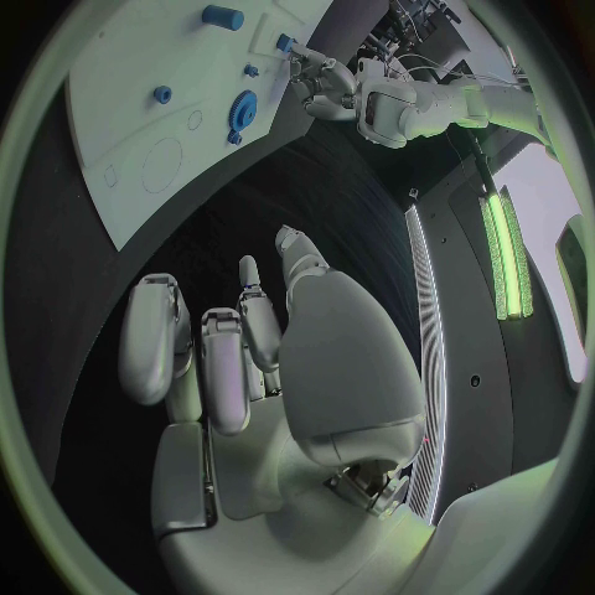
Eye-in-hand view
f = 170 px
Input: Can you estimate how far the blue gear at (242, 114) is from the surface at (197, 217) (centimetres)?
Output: 18.5
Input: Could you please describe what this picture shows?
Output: A wide, round view from a robot's wrist shows its grey mechanical hand in front, with another robotic hand reaching toward small blue parts on a white surface.
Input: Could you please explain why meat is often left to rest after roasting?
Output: Resting lets the juices settle back through the meat, so it stays moister when it is sliced.
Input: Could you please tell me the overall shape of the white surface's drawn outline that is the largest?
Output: Roughly a circle.
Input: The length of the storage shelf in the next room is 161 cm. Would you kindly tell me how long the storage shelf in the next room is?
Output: The storage shelf in the next room is 161 cm long.
